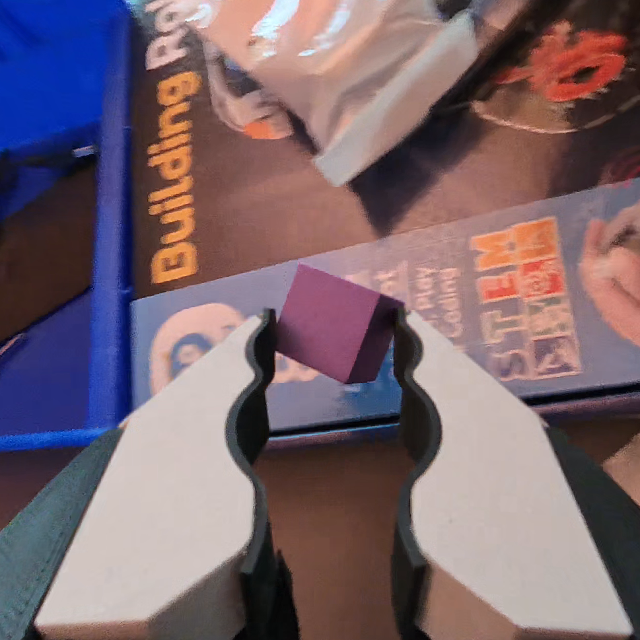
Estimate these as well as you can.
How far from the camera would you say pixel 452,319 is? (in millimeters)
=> 166mm.
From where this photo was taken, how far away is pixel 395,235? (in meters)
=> 0.180m.
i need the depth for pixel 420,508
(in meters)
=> 0.075m.
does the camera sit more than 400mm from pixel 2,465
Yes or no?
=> No.
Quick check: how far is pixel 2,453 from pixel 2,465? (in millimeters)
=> 7mm.
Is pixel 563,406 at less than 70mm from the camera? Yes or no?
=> No.
